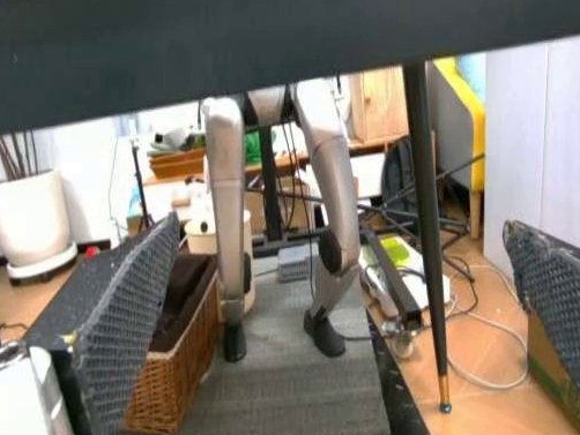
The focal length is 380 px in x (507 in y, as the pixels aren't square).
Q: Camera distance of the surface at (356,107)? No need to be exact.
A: approx. 232 cm
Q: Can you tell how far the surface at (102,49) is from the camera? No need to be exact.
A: approx. 15 cm
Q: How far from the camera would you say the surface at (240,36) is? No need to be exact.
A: approx. 15 cm
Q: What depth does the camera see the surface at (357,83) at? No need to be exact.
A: approx. 223 cm
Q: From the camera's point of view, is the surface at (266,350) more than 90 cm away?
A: yes
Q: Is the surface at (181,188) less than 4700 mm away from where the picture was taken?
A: yes
